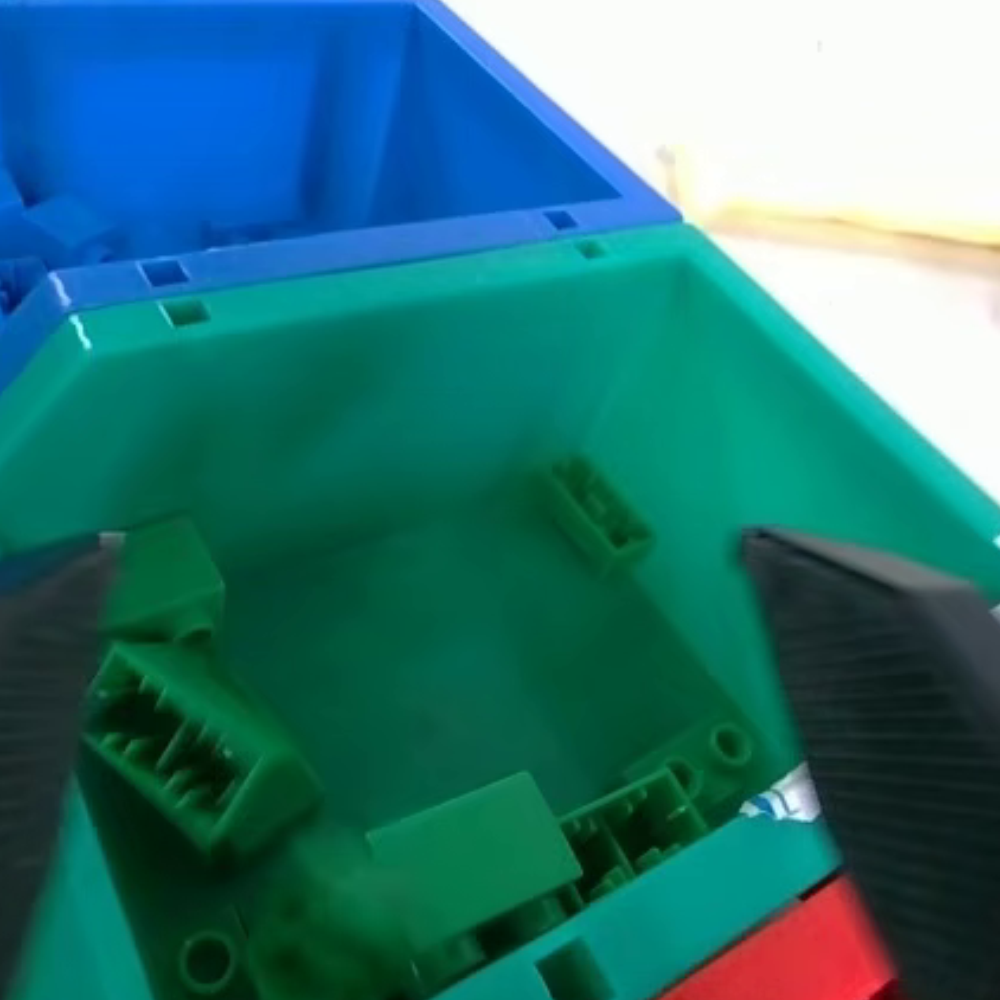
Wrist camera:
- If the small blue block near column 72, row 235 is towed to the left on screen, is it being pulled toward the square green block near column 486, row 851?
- no
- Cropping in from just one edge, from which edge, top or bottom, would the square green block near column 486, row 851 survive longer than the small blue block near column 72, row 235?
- top
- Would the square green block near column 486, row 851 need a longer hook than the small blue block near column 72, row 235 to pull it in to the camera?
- no
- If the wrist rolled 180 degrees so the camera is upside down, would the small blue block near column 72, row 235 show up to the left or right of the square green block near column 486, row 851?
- right
